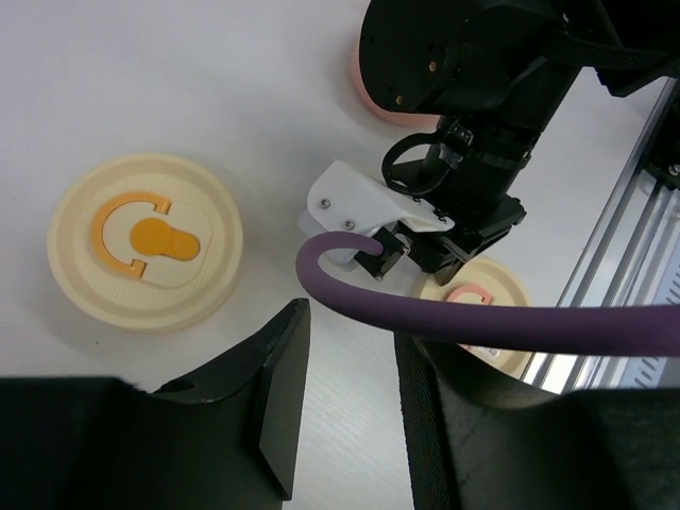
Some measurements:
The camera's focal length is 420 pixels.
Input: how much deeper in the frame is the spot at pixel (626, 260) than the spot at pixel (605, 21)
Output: 26.0 centimeters
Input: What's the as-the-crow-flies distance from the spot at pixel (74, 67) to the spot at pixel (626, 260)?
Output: 55.1 centimeters
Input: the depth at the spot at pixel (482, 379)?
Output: 7.7 centimeters
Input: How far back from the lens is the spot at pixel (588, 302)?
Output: 41.0 centimeters
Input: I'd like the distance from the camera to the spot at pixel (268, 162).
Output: 36.1 centimeters
